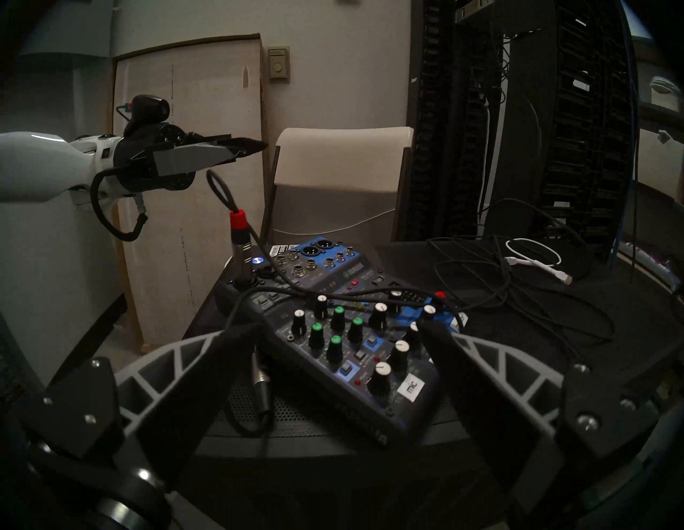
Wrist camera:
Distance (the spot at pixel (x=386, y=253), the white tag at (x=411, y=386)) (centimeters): 26.3
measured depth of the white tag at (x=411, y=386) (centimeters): 16.4
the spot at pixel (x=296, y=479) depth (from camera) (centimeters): 14.8
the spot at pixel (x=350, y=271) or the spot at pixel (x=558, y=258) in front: spot at pixel (x=350, y=271)
